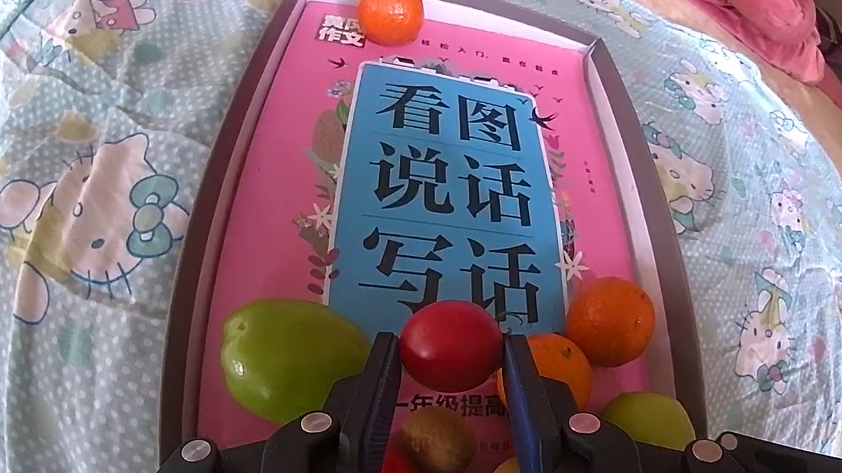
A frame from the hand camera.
Would you mind estimating how wide the red tomato seen at (450, 344) is?
(A) 1.1 cm (B) 3.0 cm (C) 1.8 cm
-> B
In terms of depth, which comes first from the camera: the fruit-filled tray or the red tomato seen at (450, 344)?
(A) the red tomato (B) the fruit-filled tray
-> A
Could you estimate how far the patterned bedspread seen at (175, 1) is from the camera?
(A) 20.1 cm (B) 9.8 cm
-> A
